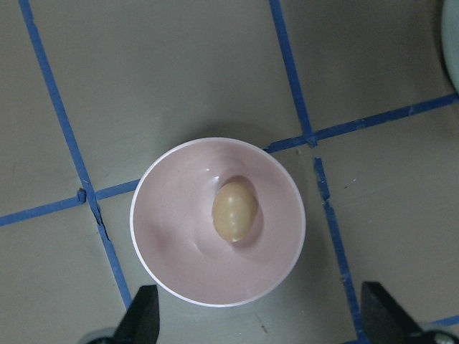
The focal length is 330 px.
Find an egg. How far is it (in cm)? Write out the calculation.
Pixel: (234, 207)
Opposite edges: (224, 239), (242, 184)
Apparent span = √((242 - 224)² + (239 - 184)²) = 58 px
Real span ≈ 5.5 cm
Distance = focal length · real span / apparent span = 330 · 5.5 / 58 = 31.3 cm
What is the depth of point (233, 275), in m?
0.322
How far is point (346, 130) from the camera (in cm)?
33.8
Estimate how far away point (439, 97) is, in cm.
33.3
